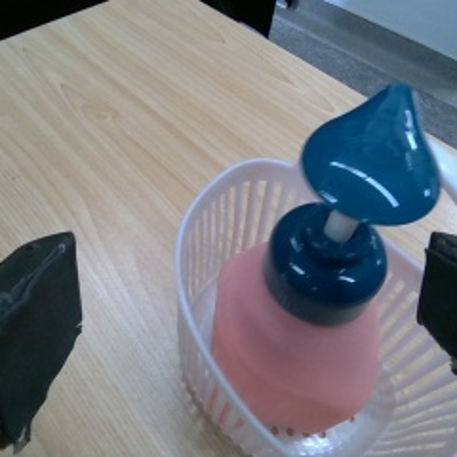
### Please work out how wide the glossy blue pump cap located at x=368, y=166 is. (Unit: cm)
It's about 3.0 cm across.

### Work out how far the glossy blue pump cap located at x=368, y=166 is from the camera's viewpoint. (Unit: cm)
9.8 cm.

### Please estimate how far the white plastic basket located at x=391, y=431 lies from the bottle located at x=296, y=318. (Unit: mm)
121 mm

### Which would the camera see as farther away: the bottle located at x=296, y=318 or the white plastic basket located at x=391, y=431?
Probably the white plastic basket.

